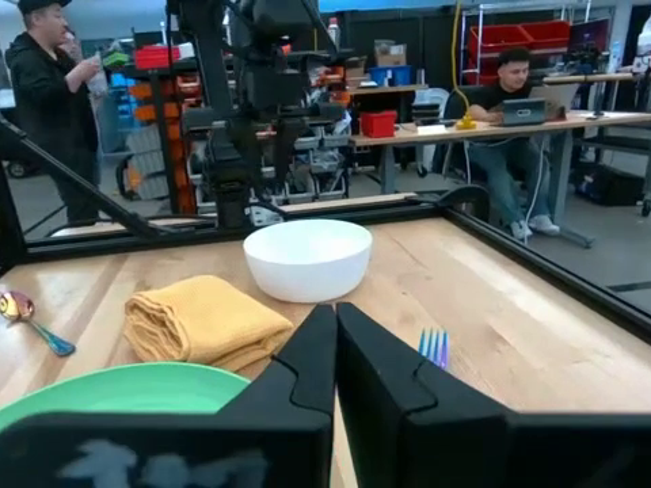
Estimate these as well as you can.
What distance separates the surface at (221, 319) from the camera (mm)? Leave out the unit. 393
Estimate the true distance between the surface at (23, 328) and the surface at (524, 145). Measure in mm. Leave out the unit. 3044
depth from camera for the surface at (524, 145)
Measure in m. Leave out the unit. 2.934
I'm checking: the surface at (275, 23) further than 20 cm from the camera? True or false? True.
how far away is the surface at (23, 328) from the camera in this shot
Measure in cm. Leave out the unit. 47.2
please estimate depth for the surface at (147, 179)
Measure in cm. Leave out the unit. 264.7
